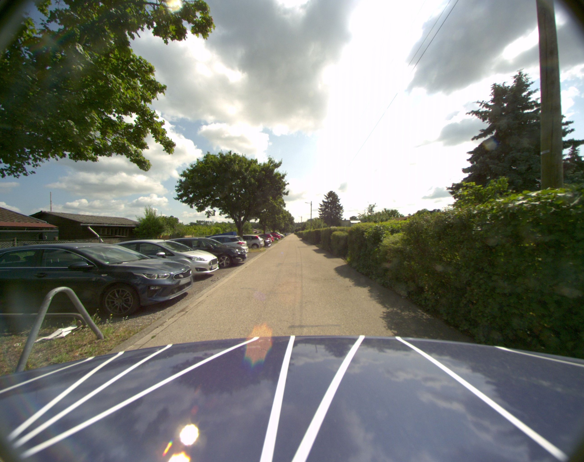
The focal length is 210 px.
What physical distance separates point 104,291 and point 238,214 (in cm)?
1273

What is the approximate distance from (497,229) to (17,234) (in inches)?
569

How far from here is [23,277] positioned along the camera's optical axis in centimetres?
382

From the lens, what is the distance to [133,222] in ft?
51.8

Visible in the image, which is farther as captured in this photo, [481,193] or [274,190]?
[274,190]

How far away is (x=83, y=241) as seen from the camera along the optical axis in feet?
37.7

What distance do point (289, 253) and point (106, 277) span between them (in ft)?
40.8

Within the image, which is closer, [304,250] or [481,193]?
[481,193]

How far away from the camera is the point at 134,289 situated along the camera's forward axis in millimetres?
3921

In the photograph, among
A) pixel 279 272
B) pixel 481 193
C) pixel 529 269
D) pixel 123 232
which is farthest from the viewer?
pixel 123 232

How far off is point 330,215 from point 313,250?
60.8 m

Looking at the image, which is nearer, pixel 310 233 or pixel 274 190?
pixel 274 190

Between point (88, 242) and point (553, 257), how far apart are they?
48.6 feet

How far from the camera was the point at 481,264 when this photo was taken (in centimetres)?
258

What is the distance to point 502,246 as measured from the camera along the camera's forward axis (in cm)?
236

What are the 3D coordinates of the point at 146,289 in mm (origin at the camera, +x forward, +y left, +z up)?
(4070, 2917, -1110)

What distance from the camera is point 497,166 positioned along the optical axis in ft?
48.5

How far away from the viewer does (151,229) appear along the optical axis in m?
14.4

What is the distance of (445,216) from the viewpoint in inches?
136

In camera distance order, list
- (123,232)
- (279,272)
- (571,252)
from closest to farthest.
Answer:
1. (571,252)
2. (279,272)
3. (123,232)

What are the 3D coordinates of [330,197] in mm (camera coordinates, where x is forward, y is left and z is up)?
(78406, -14212, 13634)

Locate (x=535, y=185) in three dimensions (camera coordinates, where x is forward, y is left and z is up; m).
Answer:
(15.46, -18.26, 3.55)

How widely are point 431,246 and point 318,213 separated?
76.6 meters
